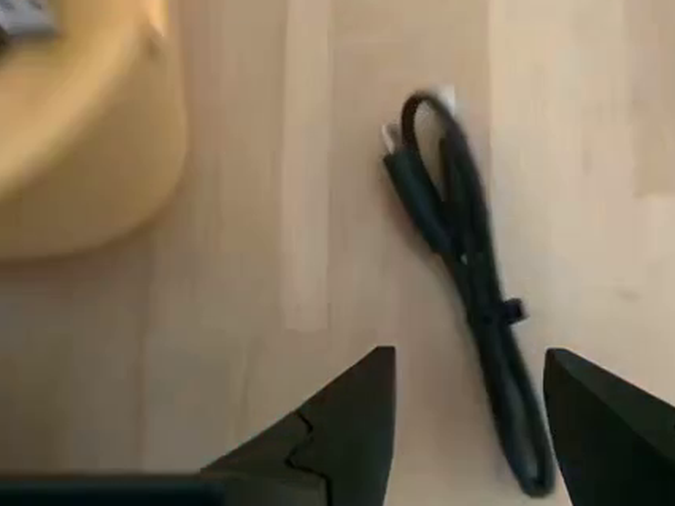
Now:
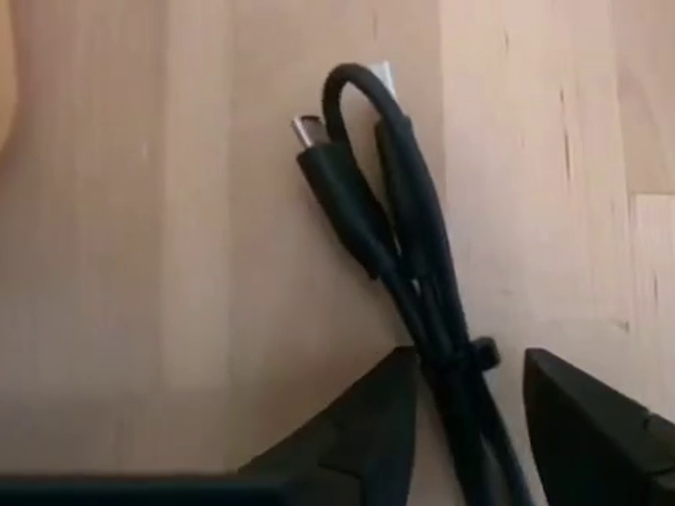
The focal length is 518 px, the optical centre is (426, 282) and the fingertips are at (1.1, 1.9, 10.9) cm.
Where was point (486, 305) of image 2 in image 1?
[520, 280]
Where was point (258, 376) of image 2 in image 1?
[347, 326]
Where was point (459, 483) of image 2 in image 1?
[493, 415]
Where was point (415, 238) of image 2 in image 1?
[465, 223]
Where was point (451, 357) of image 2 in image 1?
[489, 310]
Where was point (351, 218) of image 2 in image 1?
[420, 207]
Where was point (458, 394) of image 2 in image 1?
[494, 342]
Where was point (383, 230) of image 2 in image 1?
[442, 218]
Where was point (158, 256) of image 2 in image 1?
[278, 239]
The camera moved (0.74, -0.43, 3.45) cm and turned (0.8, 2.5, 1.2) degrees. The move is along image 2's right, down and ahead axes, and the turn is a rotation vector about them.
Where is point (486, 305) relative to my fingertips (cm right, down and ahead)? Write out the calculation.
Match in image 1: (520, 280)
Lens distortion: small
With the camera's turn undone = (520, 280) rotated by (-0.8, -2.5, -1.2) degrees = (497, 286)
Disparity in y = 286 - 305 = -19 px
Pixels from centre = 286 - 282 = 4 px
Depth = (focal length * move down - pixels from centre * move ahead) / disparity = (518 * (-0.43) - 4 * 3.45) / (-19) = (-222.74 - 13.8) / (-19) = -236.54 / (-19) = 12.4 cm
Right of the camera = (x - centre x) * depth / focal length = (486 - 426) * 12.4 / 518 = 1.4 cm
Down from the camera = (y - centre y) * depth / focal length = (305 - 282) * 12.4 / 518 = 0.6 cm
Offset = (right, down, depth) - fingertips = (1.4, 0.6, 12.4) - (1.1, 1.9, 10.9) = (0.3, -1.3, 1.5) cm
Would the fingertips close on that exact spot? no
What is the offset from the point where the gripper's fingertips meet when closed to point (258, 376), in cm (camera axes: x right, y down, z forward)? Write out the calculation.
Match in image 1: (347, 326)
Lens distortion: small
With the camera's turn undone = (347, 326) rotated by (-0.8, -2.5, -1.2) degrees = (325, 336)
Disparity in x = 325 - 258 = 67 px
Pixels from centre = 325 - 426 = -101 px
Depth = (focal length * move right - pixels from centre * move ahead) / disparity = (518 * 0.74 - (-101) * 3.45) / 67 = (383.32 - (-348.45)) / 67 = 731.77 / 67 = 10.9 cm
Right of the camera = (x - centre x) * depth / focal length = (258 - 426) * 10.9 / 518 = -3.5 cm
Down from the camera = (y - centre y) * depth / focal length = (376 - 282) * 10.9 / 518 = 2.0 cm
Offset = (right, down, depth) - fingertips = (-3.5, 2.0, 10.9) - (1.1, 1.9, 10.9) = (-4.6, 0.1, 0.0) cm
Would the fingertips close on that exact spot? maybe
